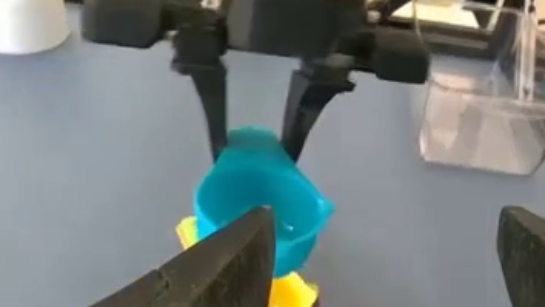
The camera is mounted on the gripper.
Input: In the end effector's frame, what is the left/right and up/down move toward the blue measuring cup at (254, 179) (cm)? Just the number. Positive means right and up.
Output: (-5.9, -5.8)
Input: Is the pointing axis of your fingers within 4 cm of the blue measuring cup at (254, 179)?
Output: No
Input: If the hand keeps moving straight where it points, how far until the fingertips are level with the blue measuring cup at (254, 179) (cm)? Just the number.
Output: 15.3
